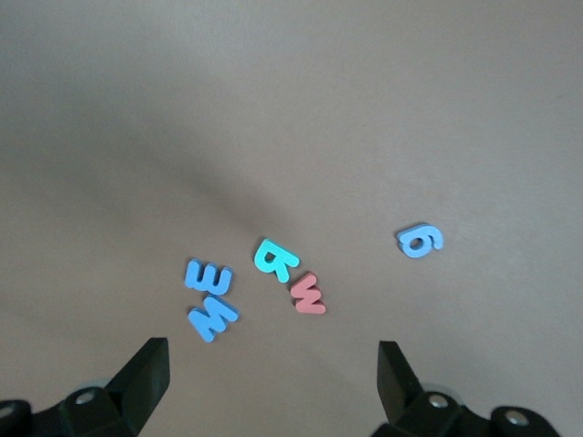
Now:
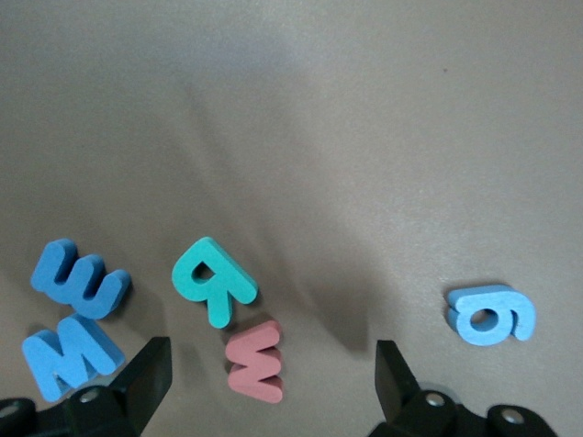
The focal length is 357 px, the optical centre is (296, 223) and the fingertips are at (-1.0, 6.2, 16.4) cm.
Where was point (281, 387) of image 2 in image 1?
[323, 304]
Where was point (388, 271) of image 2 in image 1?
[363, 231]
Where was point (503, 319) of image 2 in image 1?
[426, 240]
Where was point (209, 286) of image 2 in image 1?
[275, 263]
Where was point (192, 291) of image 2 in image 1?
[266, 268]
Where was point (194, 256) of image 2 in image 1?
[263, 250]
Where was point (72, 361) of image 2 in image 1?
[215, 318]
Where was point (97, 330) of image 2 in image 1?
[224, 300]
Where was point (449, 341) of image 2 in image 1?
[403, 259]
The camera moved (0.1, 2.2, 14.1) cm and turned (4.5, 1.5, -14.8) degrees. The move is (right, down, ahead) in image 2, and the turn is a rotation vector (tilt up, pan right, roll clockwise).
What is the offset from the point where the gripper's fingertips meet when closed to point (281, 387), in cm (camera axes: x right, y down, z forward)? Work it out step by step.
Same point in image 1: (323, 304)
Lens distortion: small
Corrected for the turn = (323, 304) rotated by (-4.5, -1.5, 14.8) degrees = (289, 337)
Shift in y = 337 - 387 = -50 px
Pixels from centre = 337 - 223 = 114 px
Depth = (focal length * move down - pixels from centre * move ahead) / shift = (357 * 2.2 - 114 * 14.1) / (-50) = (785.4 - 1607.4) / (-50) = -822 / (-50) = 16.4 cm
Right of the camera = (x - centre x) * depth / focal length = (281 - 296) * 16.4 / 357 = -0.7 cm
Down from the camera = (y - centre y) * depth / focal length = (387 - 223) * 16.4 / 357 = 7.5 cm
Offset = (right, down, depth) - fingertips = (-0.7, 7.5, 16.4) - (-1.0, 6.2, 16.4) = (0.3, 1.3, 0.0) cm
Between the fingers? maybe
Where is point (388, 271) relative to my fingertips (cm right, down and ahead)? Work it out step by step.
Same point in image 1: (363, 231)
Lens distortion: small
Corrected for the turn = (363, 231) rotated by (-4.5, -1.5, 14.8) degrees = (346, 274)
Shift in x = 346 - 388 = -42 px
Pixels from centre = 346 - 296 = 50 px
Depth = (focal length * move right - pixels from centre * move ahead) / shift = (357 * 0.1 - 50 * 14.1) / (-42) = (35.7 - 705) / (-42) = -669.3 / (-42) = 15.9 cm
Right of the camera = (x - centre x) * depth / focal length = (388 - 296) * 15.9 / 357 = 4.1 cm
Down from the camera = (y - centre y) * depth / focal length = (271 - 223) * 15.9 / 357 = 2.1 cm
Offset = (right, down, depth) - fingertips = (4.1, 2.1, 15.9) - (-1.0, 6.2, 16.4) = (5.1, -4.1, -0.5) cm
Between the fingers? no
